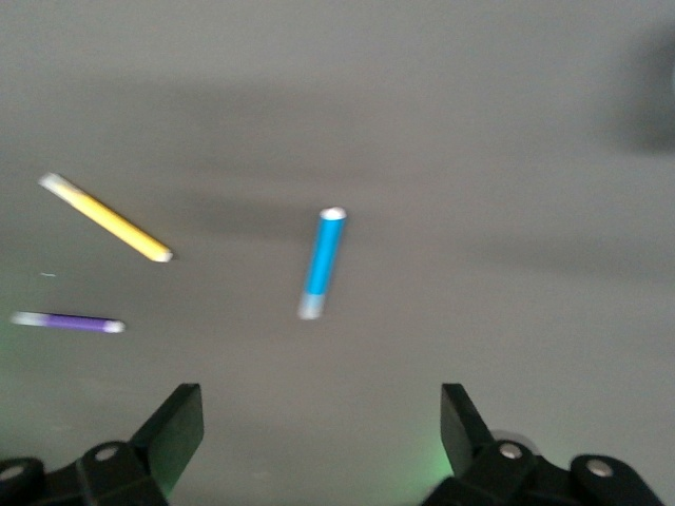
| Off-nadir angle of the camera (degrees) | 35° |
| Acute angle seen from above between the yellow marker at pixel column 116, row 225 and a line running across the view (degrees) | 38° |
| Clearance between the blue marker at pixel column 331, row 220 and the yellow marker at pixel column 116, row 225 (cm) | 13.8 cm |
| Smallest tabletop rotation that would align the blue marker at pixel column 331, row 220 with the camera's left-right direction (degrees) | 77° |
